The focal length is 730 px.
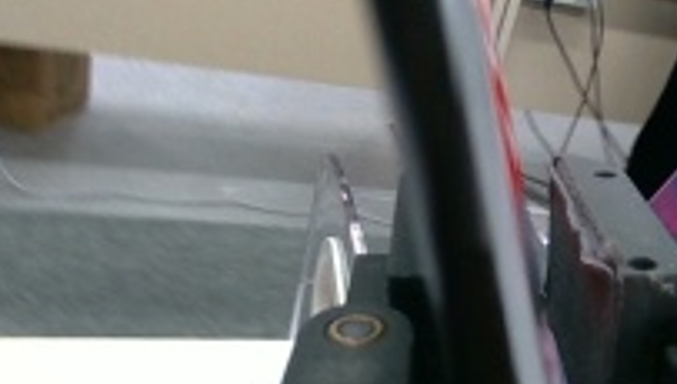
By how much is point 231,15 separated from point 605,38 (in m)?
0.818

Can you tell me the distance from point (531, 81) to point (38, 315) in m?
1.092

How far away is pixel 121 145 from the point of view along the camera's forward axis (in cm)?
183.7

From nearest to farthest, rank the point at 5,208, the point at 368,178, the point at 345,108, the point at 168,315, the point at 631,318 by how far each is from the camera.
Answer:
the point at 631,318, the point at 168,315, the point at 5,208, the point at 368,178, the point at 345,108

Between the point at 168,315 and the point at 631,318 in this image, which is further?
the point at 168,315

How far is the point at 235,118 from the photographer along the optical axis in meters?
2.087

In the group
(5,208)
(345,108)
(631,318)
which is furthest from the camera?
(345,108)

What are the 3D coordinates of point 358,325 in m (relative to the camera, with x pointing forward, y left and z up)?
(0.076, -0.002, -0.014)

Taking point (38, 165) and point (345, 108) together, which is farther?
point (345, 108)

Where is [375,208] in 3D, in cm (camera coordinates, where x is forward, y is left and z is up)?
(179.8, -9.7, -4.0)

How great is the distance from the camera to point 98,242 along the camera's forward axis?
1.503 metres

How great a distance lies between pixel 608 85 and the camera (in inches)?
64.42

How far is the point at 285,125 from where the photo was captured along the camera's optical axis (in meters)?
2.109

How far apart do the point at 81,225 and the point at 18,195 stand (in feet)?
0.513

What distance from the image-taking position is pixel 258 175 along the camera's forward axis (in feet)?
6.017

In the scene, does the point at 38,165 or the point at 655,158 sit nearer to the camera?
the point at 655,158

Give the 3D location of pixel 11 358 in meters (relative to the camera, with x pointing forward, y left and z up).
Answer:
(0.343, 0.140, -0.072)

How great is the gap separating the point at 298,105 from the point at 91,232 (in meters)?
0.877

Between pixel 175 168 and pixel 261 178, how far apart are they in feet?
0.663

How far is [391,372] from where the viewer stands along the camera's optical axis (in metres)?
0.067

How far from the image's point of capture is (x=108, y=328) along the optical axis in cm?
130.8

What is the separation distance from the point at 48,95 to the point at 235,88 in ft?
1.950

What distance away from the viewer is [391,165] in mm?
2017
